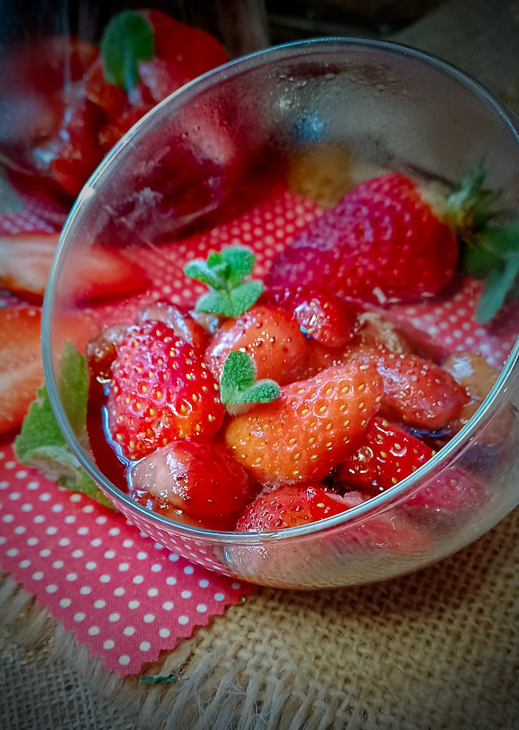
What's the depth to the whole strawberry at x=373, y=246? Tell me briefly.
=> That's 22.3 cm.
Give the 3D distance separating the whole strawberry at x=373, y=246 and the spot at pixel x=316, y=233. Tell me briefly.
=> They're about 1.6 cm apart.
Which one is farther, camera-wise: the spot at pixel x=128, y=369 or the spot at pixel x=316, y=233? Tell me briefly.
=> It's the spot at pixel x=316, y=233.
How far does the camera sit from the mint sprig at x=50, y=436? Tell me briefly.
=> It's 21.0 cm away.
